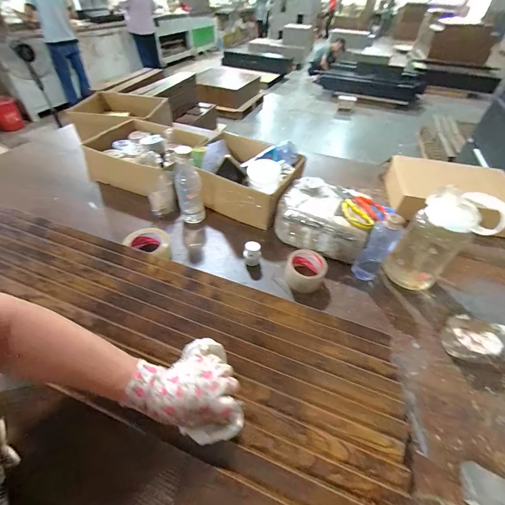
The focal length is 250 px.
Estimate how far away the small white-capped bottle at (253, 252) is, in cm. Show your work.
Opposite edges: (252, 241), (252, 266)
Real span ≈ 6.5 cm
Apparent span = 266 - 241 = 25 px
Depth = focal length · real span / apparent span = 250 · 6.5 / 25 = 65.0 cm
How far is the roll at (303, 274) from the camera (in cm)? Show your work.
Opposite edges: (306, 249), (306, 293)
Real span ≈ 10.7 cm
Apparent span = 293 - 249 = 44 px
Depth = focal length · real span / apparent span = 250 · 10.7 / 44 = 60.8 cm
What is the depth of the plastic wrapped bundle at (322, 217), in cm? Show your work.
Opposite edges: (277, 204), (368, 232)
Real span ≈ 26.1 cm
Apparent span = √((368 - 277)² + (232 - 204)²) = 95 px
Depth = focal length · real span / apparent span = 250 · 26.1 / 95 = 68.7 cm
